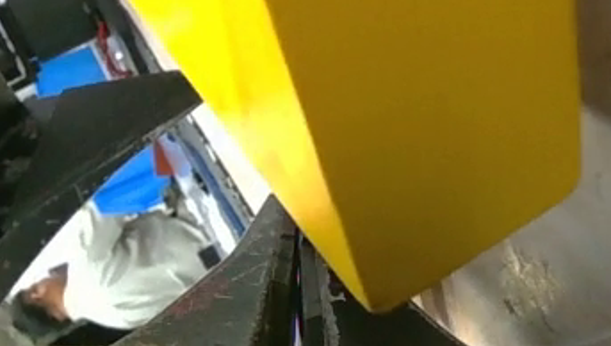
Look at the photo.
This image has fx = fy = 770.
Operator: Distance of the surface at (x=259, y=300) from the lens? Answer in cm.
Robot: 9.1 centimetres
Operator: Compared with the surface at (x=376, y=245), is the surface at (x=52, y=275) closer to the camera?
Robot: No
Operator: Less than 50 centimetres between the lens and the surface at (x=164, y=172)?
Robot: No
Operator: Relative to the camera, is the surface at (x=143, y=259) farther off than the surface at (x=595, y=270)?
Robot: Yes
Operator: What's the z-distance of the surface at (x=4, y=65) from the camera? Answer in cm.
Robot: 56.3 centimetres
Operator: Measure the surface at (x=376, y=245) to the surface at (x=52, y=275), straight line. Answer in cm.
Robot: 311.5 centimetres
